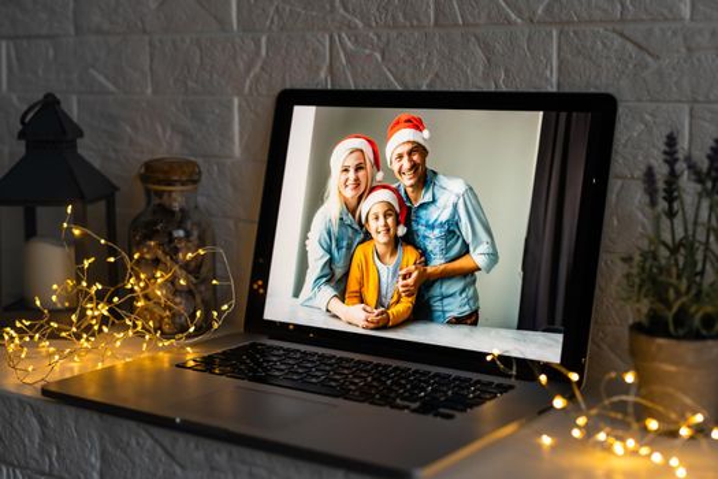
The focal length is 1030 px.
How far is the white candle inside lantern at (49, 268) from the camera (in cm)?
149.4
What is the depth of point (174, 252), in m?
1.444
